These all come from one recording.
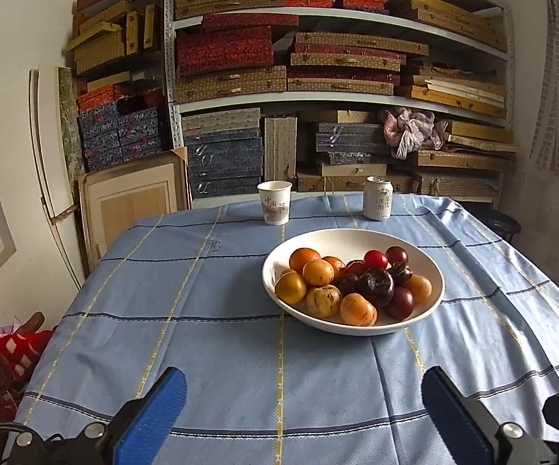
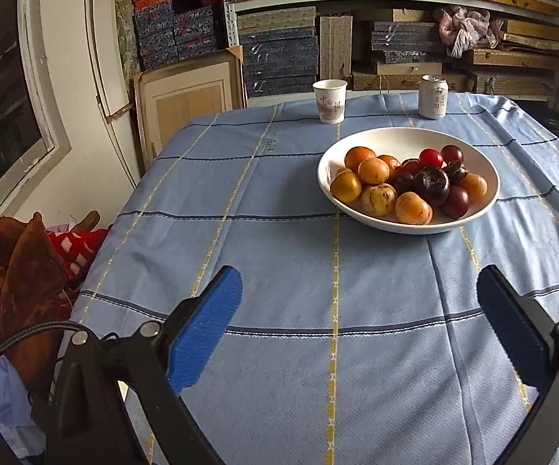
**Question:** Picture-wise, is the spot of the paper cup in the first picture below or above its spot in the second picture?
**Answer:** below

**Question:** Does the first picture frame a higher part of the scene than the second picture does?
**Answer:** yes

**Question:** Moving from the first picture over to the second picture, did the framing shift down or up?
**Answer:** down

